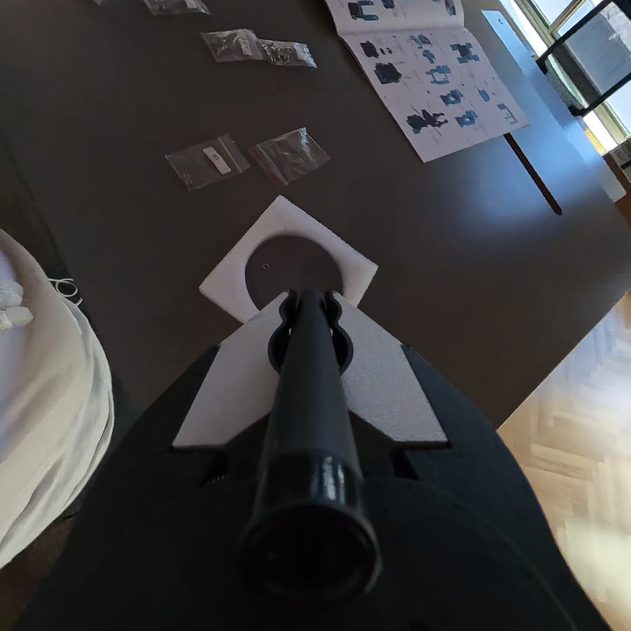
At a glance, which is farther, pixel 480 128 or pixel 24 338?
pixel 480 128

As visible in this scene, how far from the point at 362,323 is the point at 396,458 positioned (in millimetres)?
54

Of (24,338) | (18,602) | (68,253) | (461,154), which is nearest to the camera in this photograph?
(24,338)

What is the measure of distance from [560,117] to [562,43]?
69.1cm

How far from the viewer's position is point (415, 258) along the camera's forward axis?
0.294 m

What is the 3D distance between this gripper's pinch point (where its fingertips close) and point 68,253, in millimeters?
185

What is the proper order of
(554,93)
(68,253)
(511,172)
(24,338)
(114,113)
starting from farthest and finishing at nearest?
(554,93), (511,172), (114,113), (68,253), (24,338)

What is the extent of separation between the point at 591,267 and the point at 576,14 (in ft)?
11.551

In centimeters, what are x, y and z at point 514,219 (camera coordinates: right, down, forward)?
(27.6, -13.4, 36.8)

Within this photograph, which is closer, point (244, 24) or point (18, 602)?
point (244, 24)

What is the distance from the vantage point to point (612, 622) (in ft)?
4.817

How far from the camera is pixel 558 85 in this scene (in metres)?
1.635

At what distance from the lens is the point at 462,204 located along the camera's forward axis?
1.122 ft

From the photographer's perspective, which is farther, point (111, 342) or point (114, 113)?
point (114, 113)

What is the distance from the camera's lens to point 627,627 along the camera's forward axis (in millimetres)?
1484

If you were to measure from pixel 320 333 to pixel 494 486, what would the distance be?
0.058 metres

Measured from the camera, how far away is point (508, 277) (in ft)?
1.092

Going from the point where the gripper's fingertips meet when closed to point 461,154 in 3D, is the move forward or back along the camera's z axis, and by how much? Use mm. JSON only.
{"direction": "forward", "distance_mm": 215}

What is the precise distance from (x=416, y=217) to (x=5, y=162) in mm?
366

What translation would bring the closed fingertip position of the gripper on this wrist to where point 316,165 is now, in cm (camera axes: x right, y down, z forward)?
(0.2, -14.8, 13.1)

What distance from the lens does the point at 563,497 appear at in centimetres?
156.9

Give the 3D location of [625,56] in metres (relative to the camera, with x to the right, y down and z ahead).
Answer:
(1.698, -1.419, 1.450)

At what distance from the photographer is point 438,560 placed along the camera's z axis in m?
0.043

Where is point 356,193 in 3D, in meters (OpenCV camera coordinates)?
(0.045, -0.135, 0.292)

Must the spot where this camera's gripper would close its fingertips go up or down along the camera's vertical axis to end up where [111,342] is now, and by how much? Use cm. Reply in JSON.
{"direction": "down", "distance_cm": 3.3}

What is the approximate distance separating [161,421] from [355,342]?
0.209 ft

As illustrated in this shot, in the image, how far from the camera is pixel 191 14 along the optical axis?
0.286 metres
